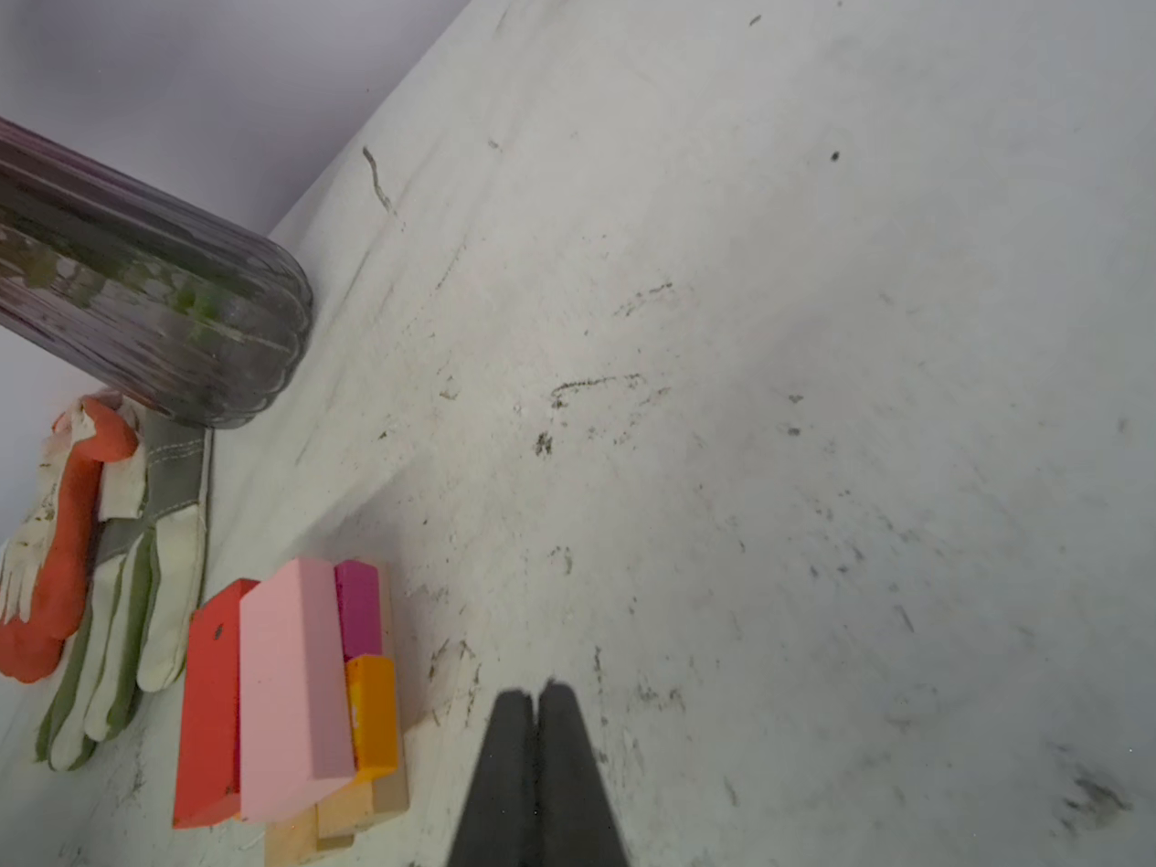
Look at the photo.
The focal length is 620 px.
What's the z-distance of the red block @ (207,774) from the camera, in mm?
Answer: 178 mm.
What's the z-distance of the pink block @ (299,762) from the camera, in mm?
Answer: 161 mm.
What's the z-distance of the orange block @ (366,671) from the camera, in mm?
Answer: 183 mm.
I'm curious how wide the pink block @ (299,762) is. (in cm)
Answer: 3.2 cm.
